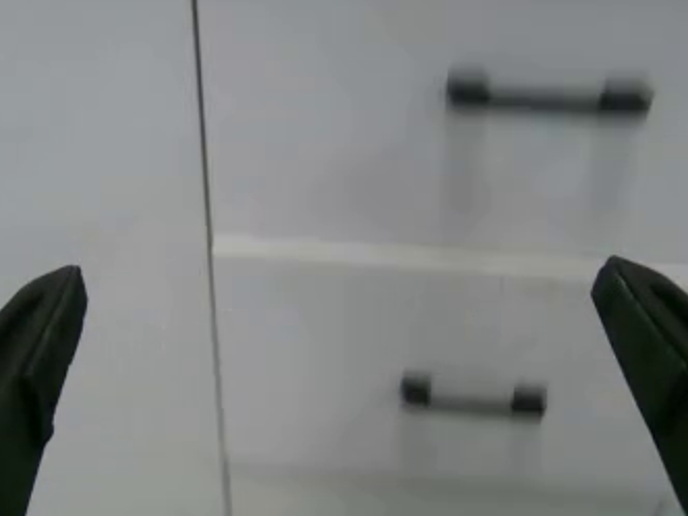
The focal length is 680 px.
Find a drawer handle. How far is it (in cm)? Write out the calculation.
Position in the image: (527, 403)
Endpoints: (400, 388), (546, 404)
Size in the image = √((546 − 400)² + (404 − 388)²) = 147 px
Actual size ≈ 10.4 cm
Distance from the camera = focal length × actual size / size in the image = 680 × 10.4 / 147 = 48.1 cm
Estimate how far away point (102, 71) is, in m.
0.368
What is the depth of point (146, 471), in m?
0.578
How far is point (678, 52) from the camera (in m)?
0.342
